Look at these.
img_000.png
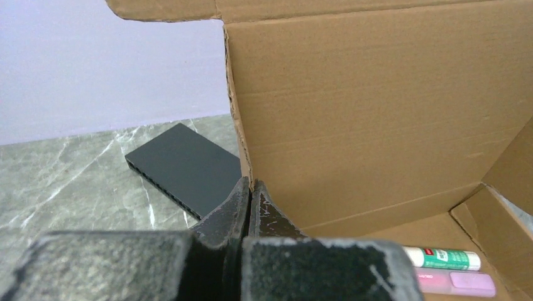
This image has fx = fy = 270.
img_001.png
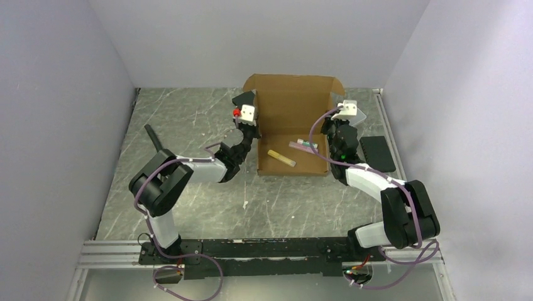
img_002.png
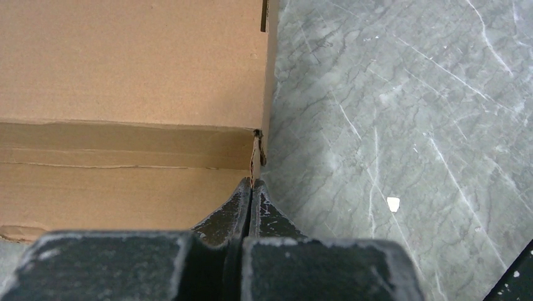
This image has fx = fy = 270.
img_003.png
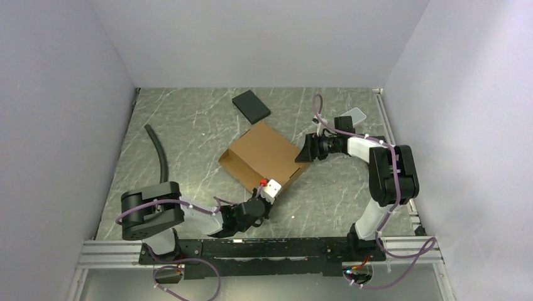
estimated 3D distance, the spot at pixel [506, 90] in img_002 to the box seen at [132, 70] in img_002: 27 centimetres.
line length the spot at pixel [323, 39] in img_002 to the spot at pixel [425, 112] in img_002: 10 centimetres.
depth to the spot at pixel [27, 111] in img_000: 39 centimetres.
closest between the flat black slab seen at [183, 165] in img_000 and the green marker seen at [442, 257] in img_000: The green marker.
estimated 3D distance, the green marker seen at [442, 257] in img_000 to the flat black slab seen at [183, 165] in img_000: 32 centimetres.
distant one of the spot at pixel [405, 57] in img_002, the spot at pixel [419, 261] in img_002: The spot at pixel [405, 57] in img_002.
